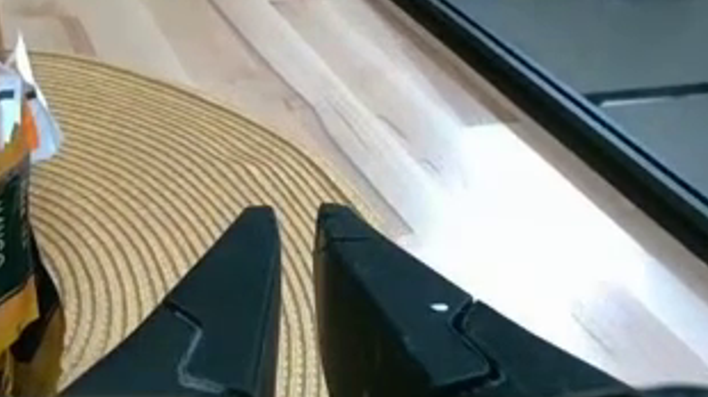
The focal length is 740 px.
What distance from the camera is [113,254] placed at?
0.28m

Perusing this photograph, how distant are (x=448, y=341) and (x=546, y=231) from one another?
0.31m

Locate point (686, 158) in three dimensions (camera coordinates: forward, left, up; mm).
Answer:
(2232, -913, 120)

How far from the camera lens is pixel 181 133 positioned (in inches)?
14.07

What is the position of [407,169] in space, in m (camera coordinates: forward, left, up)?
(0.382, -0.025, 0.015)

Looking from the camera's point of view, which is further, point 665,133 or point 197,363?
point 665,133

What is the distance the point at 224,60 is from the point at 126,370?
1.238 ft

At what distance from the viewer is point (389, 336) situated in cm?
7.4

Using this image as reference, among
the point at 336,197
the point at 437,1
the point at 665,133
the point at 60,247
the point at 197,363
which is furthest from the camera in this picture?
the point at 665,133

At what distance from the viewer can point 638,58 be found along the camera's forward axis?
2.71 m

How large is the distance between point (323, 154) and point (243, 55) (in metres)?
0.10

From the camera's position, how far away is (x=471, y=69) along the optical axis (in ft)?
1.59

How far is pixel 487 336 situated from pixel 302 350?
8.13 inches

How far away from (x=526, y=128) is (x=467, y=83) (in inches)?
1.96

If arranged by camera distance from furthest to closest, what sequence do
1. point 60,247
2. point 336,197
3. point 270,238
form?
point 336,197 > point 60,247 > point 270,238

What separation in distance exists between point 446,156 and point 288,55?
4.58 inches

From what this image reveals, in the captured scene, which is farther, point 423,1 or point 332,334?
point 423,1

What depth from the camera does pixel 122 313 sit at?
0.26 meters

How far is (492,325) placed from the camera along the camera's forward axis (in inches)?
2.90

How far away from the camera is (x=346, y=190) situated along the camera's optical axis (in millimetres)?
354

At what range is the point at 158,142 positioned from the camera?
346 millimetres

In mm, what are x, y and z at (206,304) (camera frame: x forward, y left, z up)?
(74, 15, -11)

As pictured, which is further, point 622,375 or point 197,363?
point 622,375
